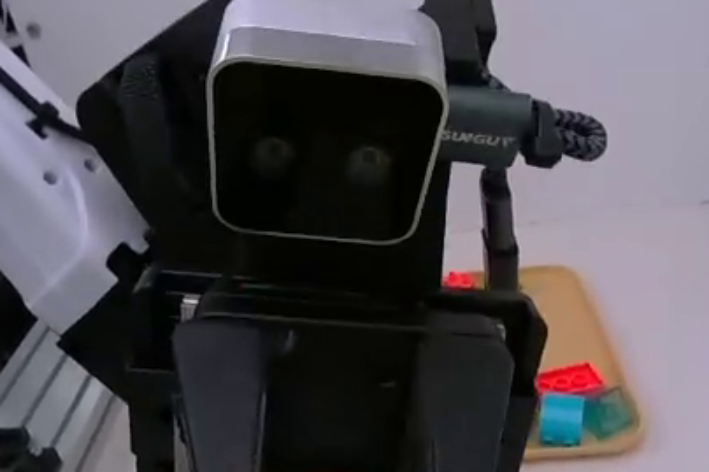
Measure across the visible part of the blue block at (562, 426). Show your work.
True span ≈ 4.1 cm
Opposite edges: (562, 393), (562, 446)
Span in pixels = 446 - 393 = 53 px
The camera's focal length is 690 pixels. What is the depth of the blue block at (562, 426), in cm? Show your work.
Distance = focal length · true span / span in pixels = 690 · 4.1 / 53 = 53.4 cm
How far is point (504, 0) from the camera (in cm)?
69.4
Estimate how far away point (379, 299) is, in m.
0.165
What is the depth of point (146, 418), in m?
0.185
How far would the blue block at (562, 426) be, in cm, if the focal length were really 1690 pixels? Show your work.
Distance = focal length · true span / span in pixels = 1690 · 4.1 / 53 = 130.7 cm
